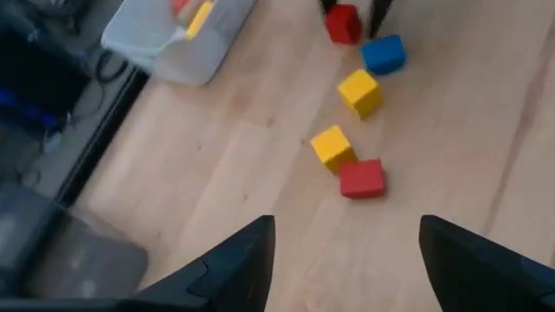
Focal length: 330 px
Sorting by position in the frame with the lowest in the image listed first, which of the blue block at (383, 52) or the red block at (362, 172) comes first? the red block
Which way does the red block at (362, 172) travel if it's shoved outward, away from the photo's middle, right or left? right
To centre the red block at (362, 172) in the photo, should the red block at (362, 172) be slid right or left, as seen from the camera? left
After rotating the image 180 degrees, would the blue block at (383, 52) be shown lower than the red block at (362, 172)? yes
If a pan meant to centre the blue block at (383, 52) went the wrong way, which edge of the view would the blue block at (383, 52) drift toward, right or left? right
